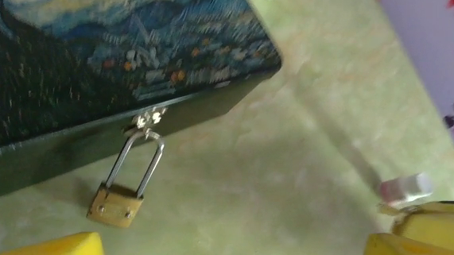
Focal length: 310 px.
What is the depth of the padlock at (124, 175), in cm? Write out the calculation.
Actual span ≈ 2.6 cm
Endpoints: (111, 169), (145, 186)
Apparent span = √((145 − 111)² + (186 − 169)²) = 38 px
Distance from the camera = focal length × actual span ÷ apparent span = 310 × 2.6 ÷ 38 = 21.2 cm
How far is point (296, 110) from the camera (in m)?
0.362
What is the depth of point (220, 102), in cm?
24.7
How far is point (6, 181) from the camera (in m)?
0.171
